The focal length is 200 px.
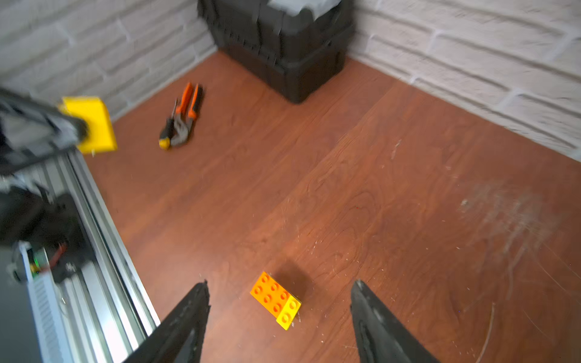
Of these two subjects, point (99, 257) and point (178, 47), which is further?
point (178, 47)

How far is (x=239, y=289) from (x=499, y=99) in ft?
1.931

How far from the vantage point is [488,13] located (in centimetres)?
34.3

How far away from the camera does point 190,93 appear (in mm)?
572

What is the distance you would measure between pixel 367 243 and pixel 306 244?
104mm

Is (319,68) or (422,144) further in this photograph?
(319,68)

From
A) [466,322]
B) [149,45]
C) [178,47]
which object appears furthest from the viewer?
[178,47]

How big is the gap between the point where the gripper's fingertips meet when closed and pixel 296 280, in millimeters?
261

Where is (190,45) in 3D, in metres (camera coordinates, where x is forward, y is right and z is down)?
(0.659, -0.291, -0.400)

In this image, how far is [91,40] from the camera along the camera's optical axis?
0.513 meters

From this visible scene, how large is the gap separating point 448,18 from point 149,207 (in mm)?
678

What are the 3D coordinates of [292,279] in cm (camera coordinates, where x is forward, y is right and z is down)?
(33.4, 2.0, 15.5)

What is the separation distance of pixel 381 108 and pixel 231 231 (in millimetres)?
425

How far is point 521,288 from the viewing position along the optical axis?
302 millimetres

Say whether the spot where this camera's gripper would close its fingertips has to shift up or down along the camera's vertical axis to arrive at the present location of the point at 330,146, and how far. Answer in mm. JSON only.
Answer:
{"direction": "up", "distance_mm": 115}

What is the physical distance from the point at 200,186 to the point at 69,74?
1.519ft

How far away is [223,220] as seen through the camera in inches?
15.51

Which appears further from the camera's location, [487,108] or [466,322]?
[487,108]

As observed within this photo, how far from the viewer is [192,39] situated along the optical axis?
0.654 meters

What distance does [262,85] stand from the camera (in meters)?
0.562

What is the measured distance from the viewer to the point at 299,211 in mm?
386

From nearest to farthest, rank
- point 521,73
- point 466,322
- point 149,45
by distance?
1. point 466,322
2. point 521,73
3. point 149,45

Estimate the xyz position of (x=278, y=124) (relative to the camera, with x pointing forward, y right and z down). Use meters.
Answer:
(0.492, -0.005, -0.121)

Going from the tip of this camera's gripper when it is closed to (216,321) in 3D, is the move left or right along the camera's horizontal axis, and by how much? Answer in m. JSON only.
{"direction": "left", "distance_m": 0.100}

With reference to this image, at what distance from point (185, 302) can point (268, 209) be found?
31.6 cm

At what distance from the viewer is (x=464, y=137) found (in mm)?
426

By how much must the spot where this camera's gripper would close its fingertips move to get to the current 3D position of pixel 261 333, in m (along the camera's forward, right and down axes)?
(0.210, -0.028, 0.167)
